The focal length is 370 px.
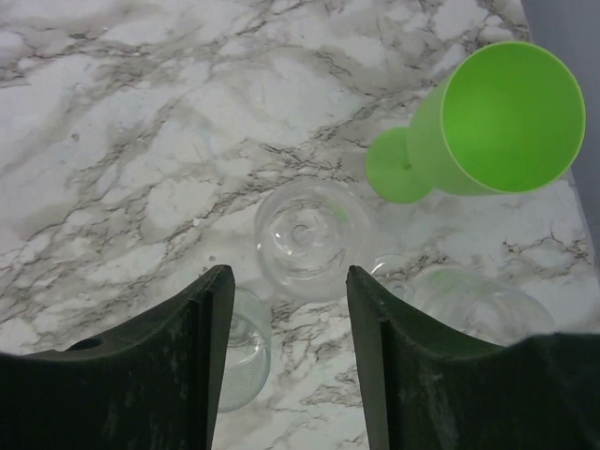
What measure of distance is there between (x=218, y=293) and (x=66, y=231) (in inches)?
11.29

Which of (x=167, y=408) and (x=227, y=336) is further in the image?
(x=227, y=336)

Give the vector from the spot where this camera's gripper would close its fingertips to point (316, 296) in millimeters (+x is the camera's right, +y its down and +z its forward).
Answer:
(19, 47, 206)

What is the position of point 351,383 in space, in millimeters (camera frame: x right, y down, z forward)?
(47, 153, 359)

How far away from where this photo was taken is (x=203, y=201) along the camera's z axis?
0.344m

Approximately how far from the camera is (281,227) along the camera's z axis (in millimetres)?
351

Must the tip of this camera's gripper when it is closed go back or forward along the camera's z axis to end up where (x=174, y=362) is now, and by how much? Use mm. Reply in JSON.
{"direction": "back", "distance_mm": 69}

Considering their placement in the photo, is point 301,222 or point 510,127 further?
point 301,222

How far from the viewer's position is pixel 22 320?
0.330 m

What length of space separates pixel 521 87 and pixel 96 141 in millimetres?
342

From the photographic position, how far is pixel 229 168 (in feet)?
1.136

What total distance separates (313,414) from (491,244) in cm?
24.6

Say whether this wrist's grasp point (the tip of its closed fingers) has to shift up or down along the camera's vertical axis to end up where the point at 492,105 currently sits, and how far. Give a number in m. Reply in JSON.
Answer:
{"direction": "up", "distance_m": 0.098}

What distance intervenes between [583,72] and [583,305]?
24.0 centimetres

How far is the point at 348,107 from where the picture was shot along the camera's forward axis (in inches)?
14.03

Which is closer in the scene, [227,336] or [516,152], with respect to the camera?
[227,336]

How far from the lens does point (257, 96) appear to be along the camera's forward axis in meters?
0.348

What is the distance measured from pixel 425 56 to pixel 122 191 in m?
0.321

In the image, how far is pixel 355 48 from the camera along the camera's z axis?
1.170 feet

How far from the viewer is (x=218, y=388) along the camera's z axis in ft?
0.392

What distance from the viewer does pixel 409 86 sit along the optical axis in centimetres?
36.2

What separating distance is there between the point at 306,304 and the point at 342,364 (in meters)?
0.070

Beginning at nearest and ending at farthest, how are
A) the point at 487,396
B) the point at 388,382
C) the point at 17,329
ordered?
the point at 487,396 → the point at 388,382 → the point at 17,329

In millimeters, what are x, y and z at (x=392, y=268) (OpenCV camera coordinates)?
(88, 40, 362)

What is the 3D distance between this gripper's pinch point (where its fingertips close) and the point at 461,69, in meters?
0.155

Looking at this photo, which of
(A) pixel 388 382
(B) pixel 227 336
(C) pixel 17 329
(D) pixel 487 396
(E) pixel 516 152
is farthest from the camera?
(C) pixel 17 329

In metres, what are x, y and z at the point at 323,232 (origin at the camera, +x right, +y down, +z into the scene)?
(0.020, 0.005, 0.355)
